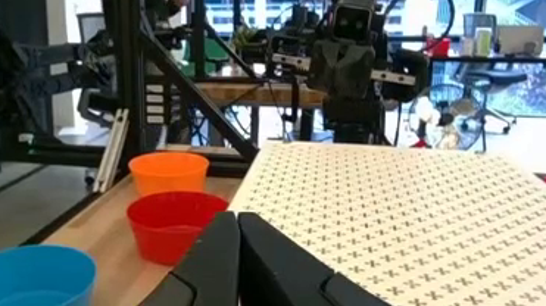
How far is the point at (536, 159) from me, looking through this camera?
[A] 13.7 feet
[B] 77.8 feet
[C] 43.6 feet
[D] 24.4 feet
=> [A] 13.7 feet
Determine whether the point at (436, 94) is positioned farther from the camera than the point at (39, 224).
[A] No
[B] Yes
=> [B] Yes
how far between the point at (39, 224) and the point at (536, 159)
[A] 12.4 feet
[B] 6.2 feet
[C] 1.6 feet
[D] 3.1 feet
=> [A] 12.4 feet
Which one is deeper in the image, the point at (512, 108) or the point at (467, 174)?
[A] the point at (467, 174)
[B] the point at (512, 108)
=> [B] the point at (512, 108)
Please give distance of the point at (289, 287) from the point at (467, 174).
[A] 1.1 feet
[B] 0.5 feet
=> [A] 1.1 feet
